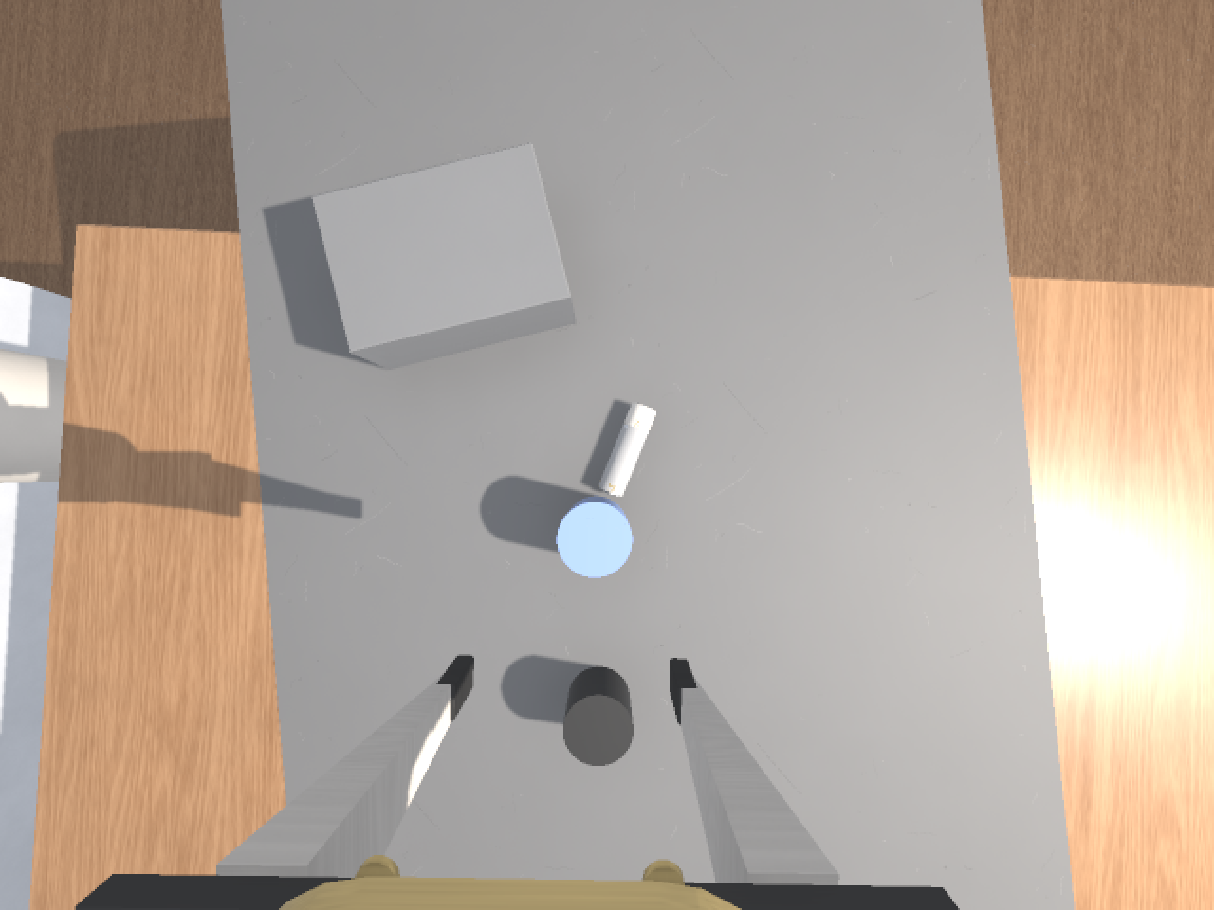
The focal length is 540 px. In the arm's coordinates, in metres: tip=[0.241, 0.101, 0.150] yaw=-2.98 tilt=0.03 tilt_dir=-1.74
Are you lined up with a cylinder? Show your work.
Cylinder: pixel (594, 537)
Spot straight below the gripper: (587, 569)
Gap right in the picture ~ 0.004 m
Gap up in the picture ~ 0.025 m
Picture right, in the arm's axes = (cos(yaw), sin(yaw)) = (cos(-2.98), sin(-2.98)) = (-0.987, -0.161)
Picture up, in the arm's axes = (-sin(yaw), cos(yaw)) = (0.161, -0.987)
Move = gap right * picture right + gap up * picture up = 0.004 * (-0.987, -0.161) + 0.025 * (0.161, -0.987) = (0.000, -0.025) m
New position = tip + move = (0.241, 0.101) + (0.000, -0.025) = (0.241, 0.076) m
Length of the move = sqrt(0.000**2 + (-0.025)**2) = 0.025 m
Lined up (within 0.02 m)? 0.025 >= 0.02, so no
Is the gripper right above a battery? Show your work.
Battery: pixel (626, 450)
Spot straight below the gripper: (587, 569)
Gap right in the picture ~ 0.020 m
Gap up in the picture ~ 0.067 m
Picture right, in the arm's axes = (cos(yaw), sin(yaw)) = (cos(-2.98), sin(-2.98)) = (-0.987, -0.161)
Picture up, in the arm's axes = (-sin(yaw), cos(yaw)) = (0.161, -0.987)
Move = gap right * picture right + gap up * picture up = 0.020 * (-0.987, -0.161) + 0.067 * (0.161, -0.987) = (-0.009, -0.069) m
New position = tip + move = (0.241, 0.101) + (-0.009, -0.069) = (0.232, 0.032) m
Length of the move = sqrt((-0.009)**2 + (-0.069)**2) = 0.070 m
Lined up (within 0.02 m)? 0.070 >= 0.02, so no
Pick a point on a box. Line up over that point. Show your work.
Box: pixel (444, 258)
Spot straight below the gripper: (587, 569)
Gap right in the picture ~ -0.067 m
Gap up in the picture ~ 0.154 m
Picture right, in the arm's axes = (cos(yaw), sin(yaw)) = (cos(-2.98), sin(-2.98)) = (-0.987, -0.161)
Picture up, in the arm's axes = (-sin(yaw), cos(yaw)) = (0.161, -0.987)
Move = gap right * picture right + gap up * picture up = -0.067 * (-0.987, -0.161) + 0.154 * (0.161, -0.987) = (0.091, -0.141) m
New position = tip + move = (0.241, 0.101) + (0.091, -0.141) = (0.332, -0.040) m
Length of the move = sqrt(0.091**2 + (-0.141)**2) = 0.168 m
Lined up before moving (within 0.02 m)? 0.168 >= 0.02, so no
